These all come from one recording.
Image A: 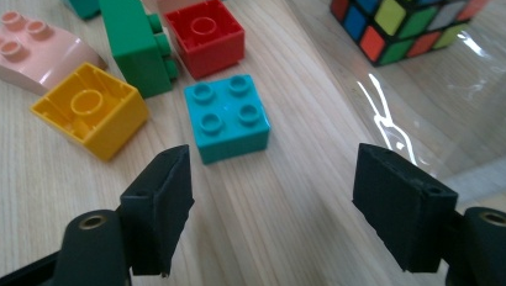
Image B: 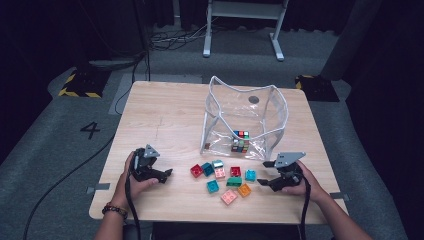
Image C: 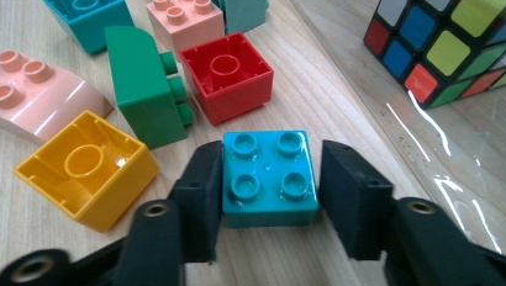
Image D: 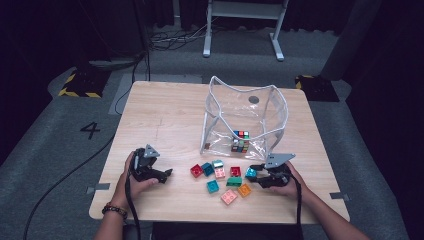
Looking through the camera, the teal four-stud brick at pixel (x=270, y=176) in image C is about 8.5 centimeters away.
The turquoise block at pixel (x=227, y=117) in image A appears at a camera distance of 11.4 centimeters.
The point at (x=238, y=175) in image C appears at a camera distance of 8.0 centimeters.
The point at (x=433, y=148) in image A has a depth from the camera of 13.2 centimeters.
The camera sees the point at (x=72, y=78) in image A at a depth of 11.7 centimeters.
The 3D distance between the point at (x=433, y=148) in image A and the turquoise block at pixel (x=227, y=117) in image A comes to 10.1 centimeters.
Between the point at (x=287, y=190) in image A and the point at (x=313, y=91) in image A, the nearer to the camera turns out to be the point at (x=287, y=190) in image A.
